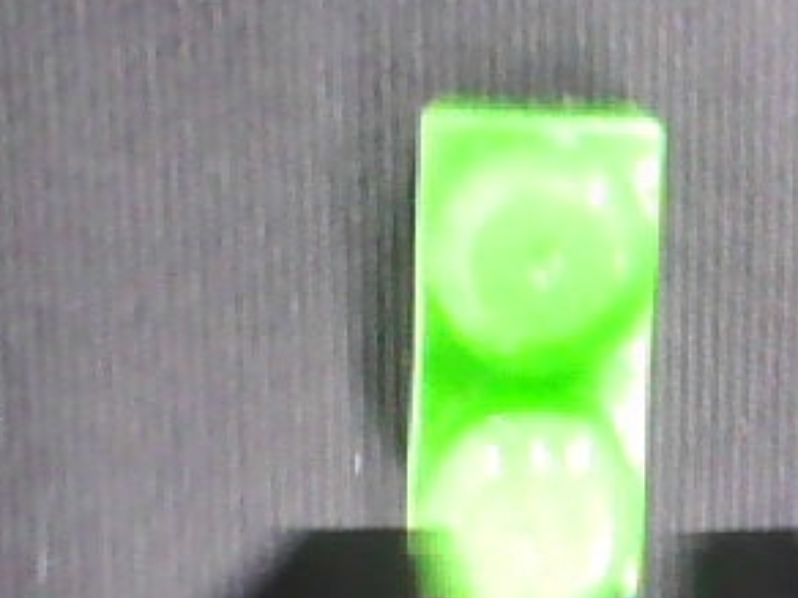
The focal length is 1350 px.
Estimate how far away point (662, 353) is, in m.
0.21
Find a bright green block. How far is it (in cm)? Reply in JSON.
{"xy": [537, 217], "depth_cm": 15.2}
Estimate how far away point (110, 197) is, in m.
0.20
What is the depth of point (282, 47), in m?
0.20
